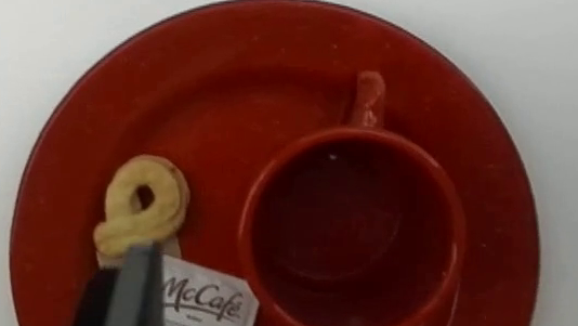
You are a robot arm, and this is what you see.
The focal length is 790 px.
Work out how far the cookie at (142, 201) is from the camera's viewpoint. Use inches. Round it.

16in

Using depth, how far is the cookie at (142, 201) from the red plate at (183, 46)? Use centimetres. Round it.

8cm

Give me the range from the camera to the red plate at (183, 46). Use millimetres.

380mm

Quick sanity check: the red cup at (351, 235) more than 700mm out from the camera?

No

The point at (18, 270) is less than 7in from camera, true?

No

